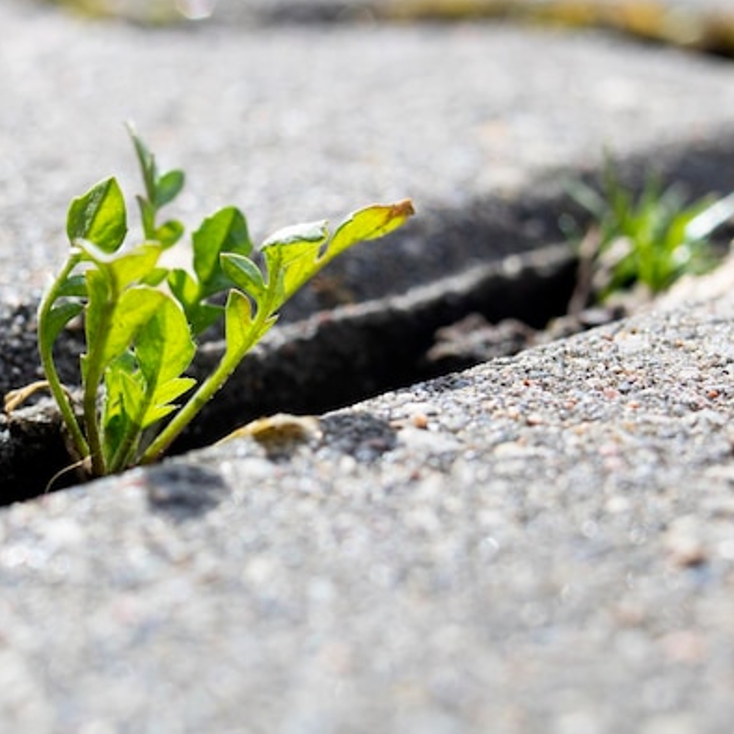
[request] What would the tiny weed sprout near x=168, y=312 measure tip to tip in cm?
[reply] around 5.6 cm
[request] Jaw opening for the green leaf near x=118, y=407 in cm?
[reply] around 0.4 cm
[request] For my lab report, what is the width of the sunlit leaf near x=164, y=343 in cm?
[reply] around 0.7 cm
